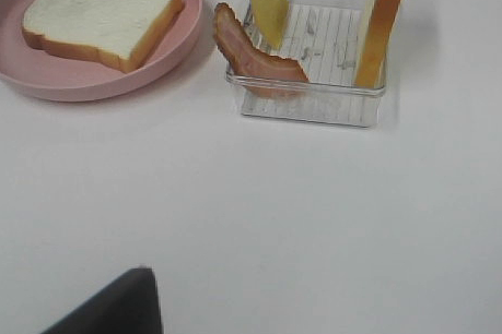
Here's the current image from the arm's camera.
What is the fingertip distance to the bacon strip? No need to be exact.
Approximately 0.37 metres.

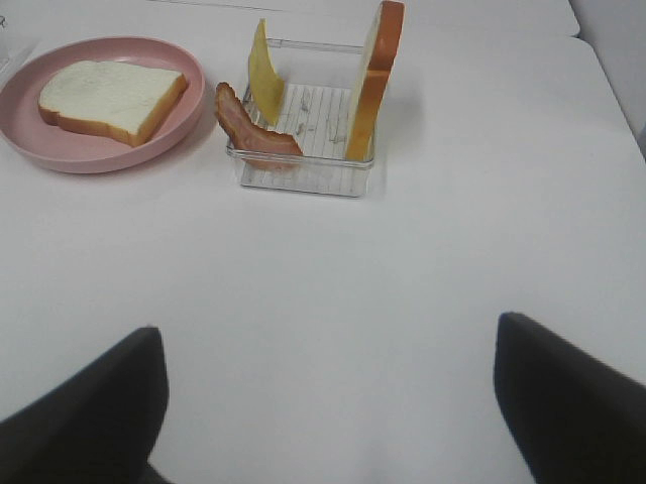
What is the fingertip distance to the bacon strip? No need to be exact.
Approximately 0.37 metres.

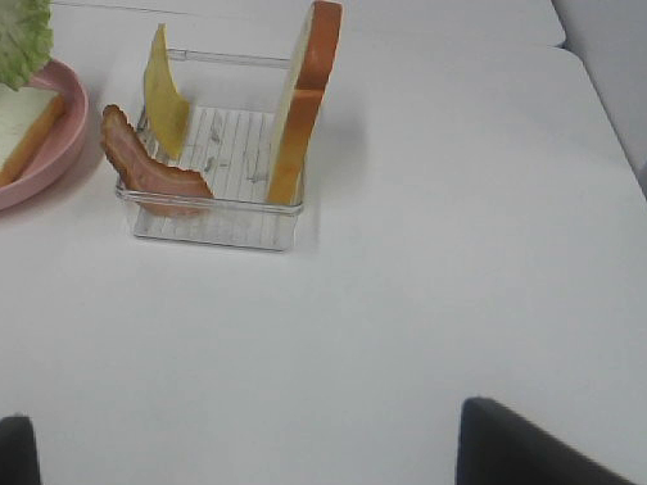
What is the fingertip distance to the bacon strip? No need to be exact.
Approximately 0.37 metres.

